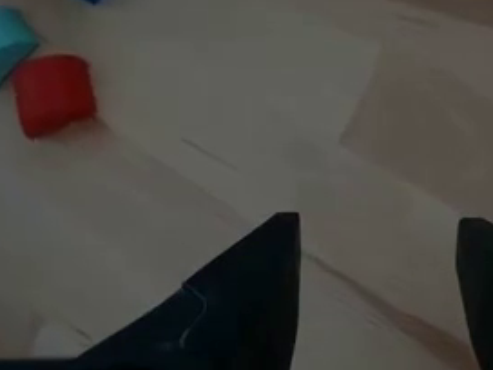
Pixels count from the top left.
The real-world width of the small red block seen at [53, 77] is close to 35 mm.
